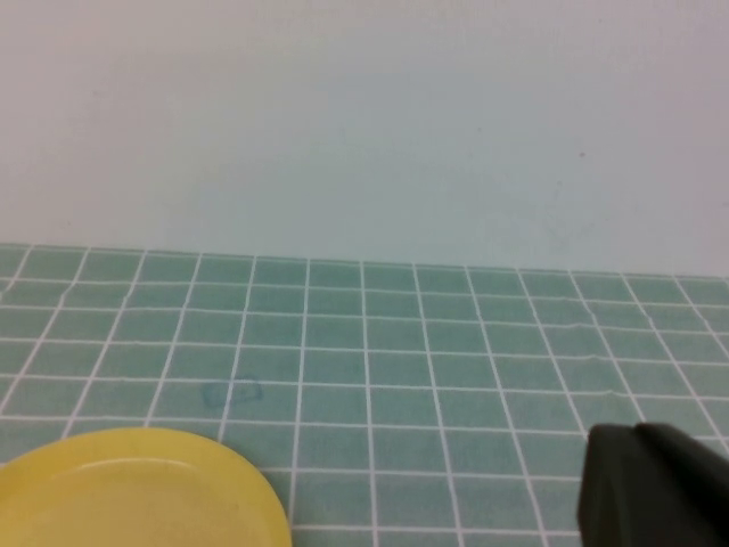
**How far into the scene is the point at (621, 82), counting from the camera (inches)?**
roughly 21.5 in

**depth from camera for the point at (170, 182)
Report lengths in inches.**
roughly 23.0 in

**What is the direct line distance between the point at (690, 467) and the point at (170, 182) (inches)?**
roughly 21.3 in

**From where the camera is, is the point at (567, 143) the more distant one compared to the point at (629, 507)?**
yes

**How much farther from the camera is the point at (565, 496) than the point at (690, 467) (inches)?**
roughly 12.9 in

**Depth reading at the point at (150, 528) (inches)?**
roughly 15.0 in

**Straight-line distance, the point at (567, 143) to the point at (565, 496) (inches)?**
roughly 11.5 in

